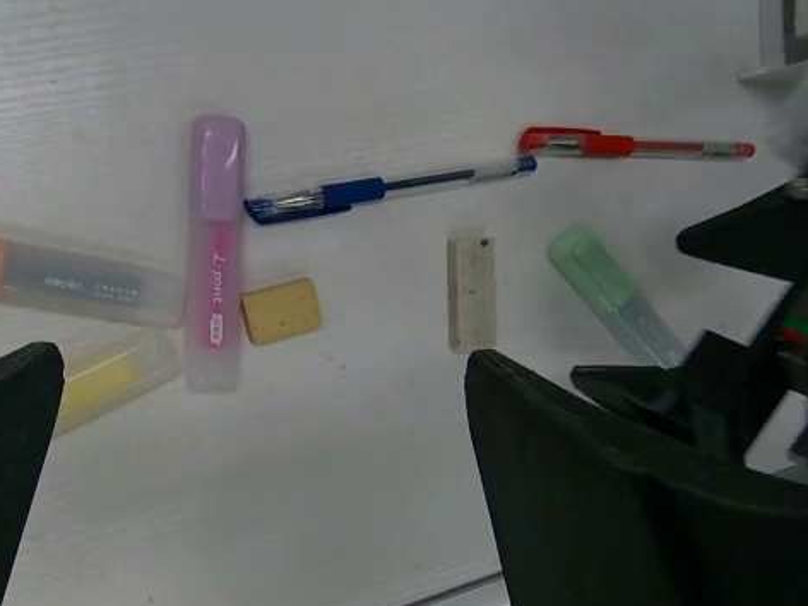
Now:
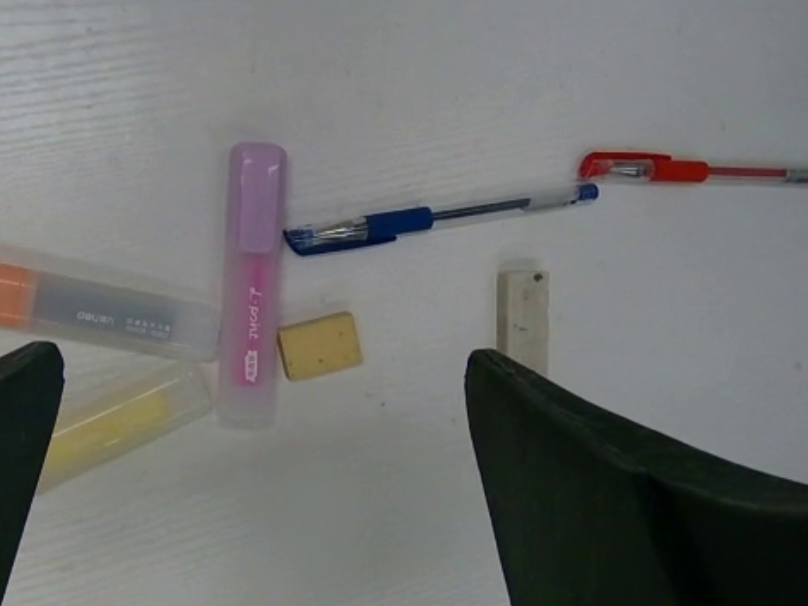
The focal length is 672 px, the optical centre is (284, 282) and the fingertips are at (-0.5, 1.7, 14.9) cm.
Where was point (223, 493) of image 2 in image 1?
[191, 458]
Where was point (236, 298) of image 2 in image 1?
[200, 264]
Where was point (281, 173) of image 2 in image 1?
[241, 146]
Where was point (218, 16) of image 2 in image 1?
out of view
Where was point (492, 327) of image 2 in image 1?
[443, 291]
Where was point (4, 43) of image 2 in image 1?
out of view
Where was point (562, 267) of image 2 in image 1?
[506, 234]
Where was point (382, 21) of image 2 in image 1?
[333, 6]
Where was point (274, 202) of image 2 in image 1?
[235, 173]
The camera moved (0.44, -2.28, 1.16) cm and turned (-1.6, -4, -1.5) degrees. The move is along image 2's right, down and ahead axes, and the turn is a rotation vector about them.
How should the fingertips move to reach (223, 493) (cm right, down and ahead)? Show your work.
Same point in image 1: (191, 458)
Lens distortion: small
With the camera's turn undone = (191, 458) rotated by (1.6, 4, 1.5) degrees = (235, 435)
Parallax in y = 435 - 493 = -58 px
Pixels from centre = 435 - 282 = 153 px
Depth = (focal length * move down - pixels from centre * move ahead) / parallax = (672 * (-2.28) - 153 * 1.16) / (-58) = (-1532.16 - 177.48) / (-58) = -1709.64 / (-58) = 29.5 cm
Right of the camera = (x - centre x) * depth / focal length = (223 - 284) * 29.5 / 672 = -2.7 cm
Down from the camera = (y - centre y) * depth / focal length = (493 - 282) * 29.5 / 672 = 9.3 cm
From the fingertips = (right, down, depth) - fingertips = (-2.7, 9.3, 29.5) - (-0.5, 1.7, 14.9) = (-2.2, 7.6, 14.6) cm
Is that point where the fingertips would close? no
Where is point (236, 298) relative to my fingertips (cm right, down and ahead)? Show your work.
Same point in image 1: (200, 264)
Lens distortion: small
With the camera's turn undone = (200, 264) rotated by (1.6, 4, 1.5) degrees = (248, 244)
Parallax in y = 244 - 298 = -54 px
Pixels from centre = 244 - 282 = -38 px
Depth = (focal length * move down - pixels from centre * move ahead) / parallax = (672 * (-2.28) - (-38) * 1.16) / (-54) = (-1532.16 - (-44.08)) / (-54) = -1488.08 / (-54) = 27.6 cm
Right of the camera = (x - centre x) * depth / focal length = (236 - 284) * 27.6 / 672 = -2.0 cm
Down from the camera = (y - centre y) * depth / focal length = (298 - 282) * 27.6 / 672 = 0.7 cm
From the fingertips = (right, down, depth) - fingertips = (-2.0, 0.7, 27.6) - (-0.5, 1.7, 14.9) = (-1.5, -1.0, 12.7) cm
Is that point where the fingertips would close? no
